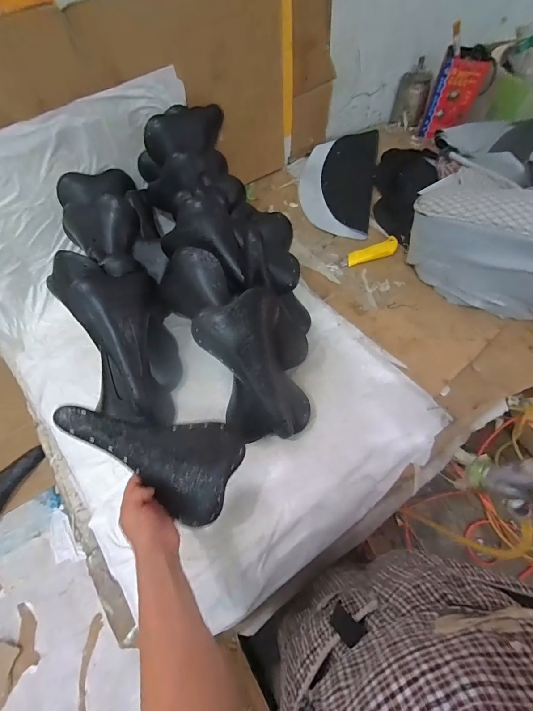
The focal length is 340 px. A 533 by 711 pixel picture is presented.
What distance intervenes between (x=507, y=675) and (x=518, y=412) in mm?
1143

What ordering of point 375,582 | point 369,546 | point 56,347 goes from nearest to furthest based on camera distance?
1. point 375,582
2. point 56,347
3. point 369,546

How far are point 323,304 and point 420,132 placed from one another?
74.2 cm

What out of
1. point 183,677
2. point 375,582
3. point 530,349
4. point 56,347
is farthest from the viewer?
point 56,347

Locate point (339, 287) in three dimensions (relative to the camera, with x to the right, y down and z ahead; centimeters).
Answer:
(16.5, -15.3, 77.5)

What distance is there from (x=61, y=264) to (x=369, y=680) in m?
0.667

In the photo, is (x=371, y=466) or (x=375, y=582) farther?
(x=371, y=466)

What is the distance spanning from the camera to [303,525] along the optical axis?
0.574 metres

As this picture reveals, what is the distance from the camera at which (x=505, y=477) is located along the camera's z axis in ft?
0.915

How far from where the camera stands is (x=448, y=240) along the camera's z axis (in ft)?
2.175

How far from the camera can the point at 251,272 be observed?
0.618 metres

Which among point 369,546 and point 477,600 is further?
point 369,546

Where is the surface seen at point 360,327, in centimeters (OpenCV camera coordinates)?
(20.3, -6.0, 74.4)

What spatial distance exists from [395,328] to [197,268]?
41.6 cm

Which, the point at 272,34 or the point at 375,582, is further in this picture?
the point at 272,34

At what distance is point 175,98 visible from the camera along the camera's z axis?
27.29 inches

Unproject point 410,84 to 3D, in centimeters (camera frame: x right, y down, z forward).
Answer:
(42.1, -79.1, 100.5)

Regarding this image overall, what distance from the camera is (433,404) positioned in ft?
2.097

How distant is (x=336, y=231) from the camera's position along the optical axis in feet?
2.764

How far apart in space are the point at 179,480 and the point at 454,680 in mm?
365

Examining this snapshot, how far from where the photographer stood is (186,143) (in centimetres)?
70.0

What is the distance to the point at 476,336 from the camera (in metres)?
0.691

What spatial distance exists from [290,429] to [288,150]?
0.775 m
